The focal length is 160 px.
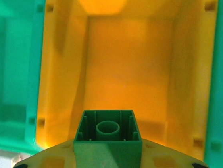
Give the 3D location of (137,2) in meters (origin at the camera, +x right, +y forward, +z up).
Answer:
(0.024, 0.148, 0.075)

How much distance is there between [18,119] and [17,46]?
100 mm

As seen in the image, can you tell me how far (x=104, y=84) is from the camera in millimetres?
187

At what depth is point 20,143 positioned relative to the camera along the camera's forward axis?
16.6 centimetres

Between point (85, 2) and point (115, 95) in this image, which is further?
point (115, 95)

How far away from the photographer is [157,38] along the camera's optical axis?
178 millimetres

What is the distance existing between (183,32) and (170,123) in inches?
3.42

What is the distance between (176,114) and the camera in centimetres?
14.2

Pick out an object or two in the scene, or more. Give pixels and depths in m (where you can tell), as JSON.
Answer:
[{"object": "green lego", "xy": [108, 141]}, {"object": "yellow-orange bin", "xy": [130, 64], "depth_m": 0.183}]

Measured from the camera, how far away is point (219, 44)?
9.9 cm

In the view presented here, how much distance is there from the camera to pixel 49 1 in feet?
0.393

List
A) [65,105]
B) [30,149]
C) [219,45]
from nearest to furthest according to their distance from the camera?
[219,45] < [65,105] < [30,149]

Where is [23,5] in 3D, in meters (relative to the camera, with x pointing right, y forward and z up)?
(-0.102, 0.178, 0.091)

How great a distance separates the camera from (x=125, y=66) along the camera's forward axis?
0.184m

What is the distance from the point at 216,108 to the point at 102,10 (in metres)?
0.141

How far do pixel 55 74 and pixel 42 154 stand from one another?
7.2 centimetres

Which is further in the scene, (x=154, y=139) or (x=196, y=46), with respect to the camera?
(x=154, y=139)

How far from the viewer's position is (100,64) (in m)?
0.189
